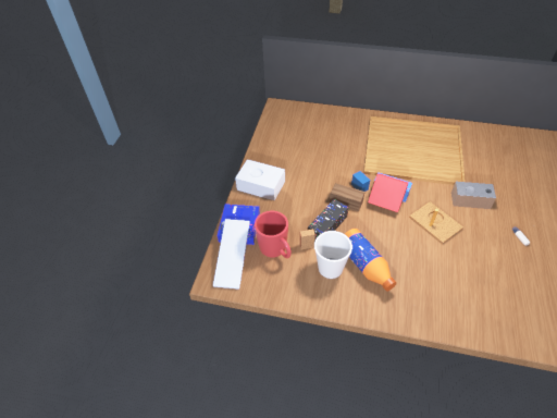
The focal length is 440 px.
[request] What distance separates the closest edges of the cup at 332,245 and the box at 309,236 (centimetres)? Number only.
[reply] 3.2
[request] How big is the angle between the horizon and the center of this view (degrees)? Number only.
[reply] 50
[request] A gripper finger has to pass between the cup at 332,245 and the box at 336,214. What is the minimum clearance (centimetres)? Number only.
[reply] 3.3
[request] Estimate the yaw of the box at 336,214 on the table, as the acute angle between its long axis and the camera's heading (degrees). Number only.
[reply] 41
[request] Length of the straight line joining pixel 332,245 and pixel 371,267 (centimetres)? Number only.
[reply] 10.4
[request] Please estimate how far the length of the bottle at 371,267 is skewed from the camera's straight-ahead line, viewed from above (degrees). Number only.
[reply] 29
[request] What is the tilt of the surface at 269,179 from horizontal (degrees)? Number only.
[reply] 1
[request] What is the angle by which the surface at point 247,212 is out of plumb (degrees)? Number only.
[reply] 90
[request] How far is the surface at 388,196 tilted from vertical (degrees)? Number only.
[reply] 38
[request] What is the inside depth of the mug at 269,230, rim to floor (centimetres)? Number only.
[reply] 8.8
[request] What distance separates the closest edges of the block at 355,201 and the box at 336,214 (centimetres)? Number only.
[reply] 1.5
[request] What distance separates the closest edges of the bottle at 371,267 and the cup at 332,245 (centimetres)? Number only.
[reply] 1.2
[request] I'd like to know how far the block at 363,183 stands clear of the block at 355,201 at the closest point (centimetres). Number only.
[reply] 2.4
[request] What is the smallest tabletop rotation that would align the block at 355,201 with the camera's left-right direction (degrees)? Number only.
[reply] 24
